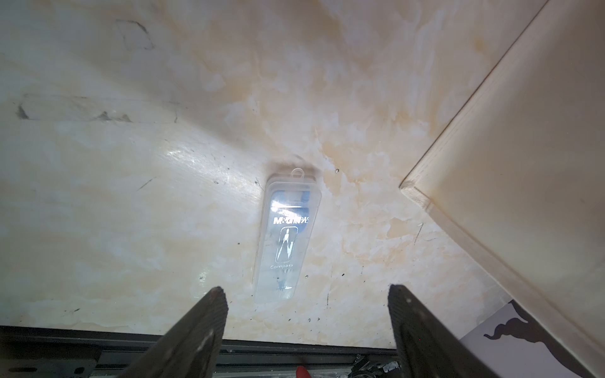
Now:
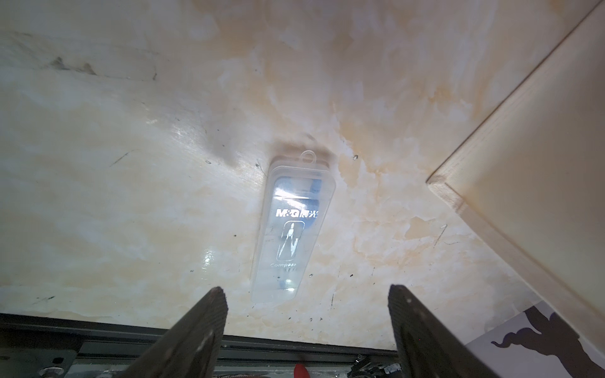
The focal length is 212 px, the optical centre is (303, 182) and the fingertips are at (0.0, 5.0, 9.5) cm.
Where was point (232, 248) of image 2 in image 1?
[236, 254]
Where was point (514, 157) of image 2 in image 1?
[465, 163]
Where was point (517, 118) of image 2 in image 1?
[466, 131]
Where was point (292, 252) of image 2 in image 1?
[289, 254]
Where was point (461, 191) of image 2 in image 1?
[428, 193]
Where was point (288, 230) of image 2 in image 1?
[284, 235]
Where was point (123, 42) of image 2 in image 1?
[153, 97]
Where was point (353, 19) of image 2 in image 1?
[325, 68]
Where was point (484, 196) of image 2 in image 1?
[447, 197]
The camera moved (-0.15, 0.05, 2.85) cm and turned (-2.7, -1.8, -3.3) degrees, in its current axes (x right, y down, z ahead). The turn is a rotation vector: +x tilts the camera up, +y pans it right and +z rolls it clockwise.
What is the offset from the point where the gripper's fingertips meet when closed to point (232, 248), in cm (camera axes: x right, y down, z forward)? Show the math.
Match in image 1: (236, 254)
Lens distortion: small
Without the rotation = (236, 254) rotated by (2.7, 1.8, 3.3) degrees = (241, 239)
Disparity in x = 241 − 232 = 9 px, too small to triangulate
Depth by eye ≈ 16.1 cm
Right of the camera ≈ -5.4 cm
Down from the camera ≈ 4.7 cm
Offset = (right, down, depth) − fingertips = (-5.4, 4.7, 16.1) − (0.0, 5.0, 9.5) = (-5.4, -0.3, 6.6) cm
Between the fingers? no
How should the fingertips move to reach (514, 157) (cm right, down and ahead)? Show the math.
Match in image 1: (465, 163)
Lens distortion: small
Without the rotation = (465, 163) rotated by (2.7, 1.8, 3.3) degrees = (478, 162)
Disparity in x = 478 − 514 = -36 px
Pixels from centre = 478 − 303 = 175 px
Depth = (focal length × move right − pixels from centre × move ahead) ÷ disparity = (212 × (-0.15) − 175 × 2.85) ÷ (-36) = (-31.8 − 498.75) ÷ (-36) = -530.55 ÷ (-36) = 14.7 cm
Right of the camera ≈ 14.7 cm
Down from the camera ≈ -1.6 cm
Offset = (right, down, depth) − fingertips = (14.7, -1.6, 14.7) − (0.0, 5.0, 9.5) = (14.7, -6.6, 5.2) cm
Between the fingers? no
